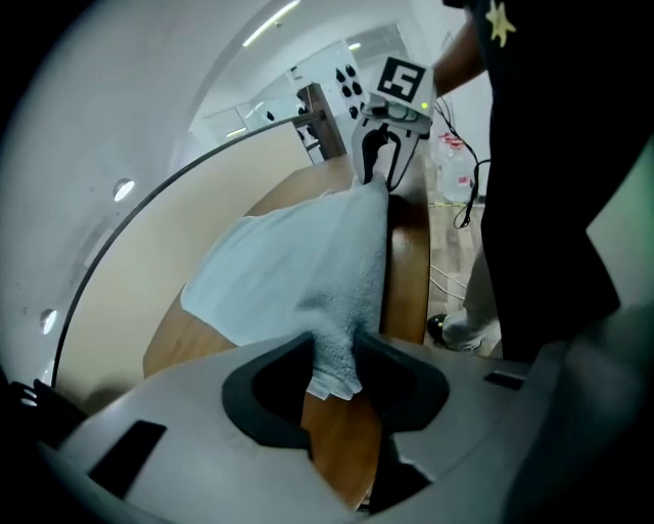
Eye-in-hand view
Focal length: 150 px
In terms of distance to the camera, which is greater: the surface at (369, 341) or the surface at (297, 284)? -> Probably the surface at (297, 284).
If I'm looking through this camera, how far away is the surface at (382, 263)? -> That's 13.9 cm.
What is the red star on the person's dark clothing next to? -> The star is yellow, not red.
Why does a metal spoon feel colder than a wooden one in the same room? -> Metal conducts heat away from your hand faster than wood does.
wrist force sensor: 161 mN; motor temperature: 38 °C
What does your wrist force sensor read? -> 161 mN
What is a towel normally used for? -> A towel is normally used for drying things or wiping them clean.
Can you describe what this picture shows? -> A pale cloth lies over a wooden table, held by my gripper at the near end and by another white gripper at the far end, with a person in dark clothing standing on the right.
Which sits closer to the camera, the surface at (249, 188) or the towel at (295, 266), in this frame? -> I'd say the towel at (295, 266).
